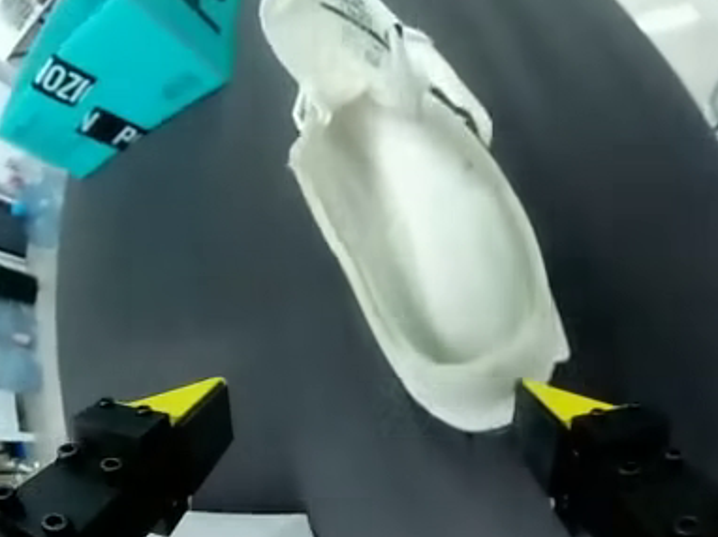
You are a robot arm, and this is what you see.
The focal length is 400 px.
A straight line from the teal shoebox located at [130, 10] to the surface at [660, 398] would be 0.477 m long.
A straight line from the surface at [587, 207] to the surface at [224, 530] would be 0.319 m long.
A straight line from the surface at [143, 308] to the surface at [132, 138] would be 0.212 m long.
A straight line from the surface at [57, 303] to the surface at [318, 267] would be 0.407 m long.
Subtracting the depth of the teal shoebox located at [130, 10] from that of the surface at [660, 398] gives -0.068 m.
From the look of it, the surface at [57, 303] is 0.420 m from the camera.
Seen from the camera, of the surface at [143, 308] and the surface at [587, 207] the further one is the surface at [143, 308].
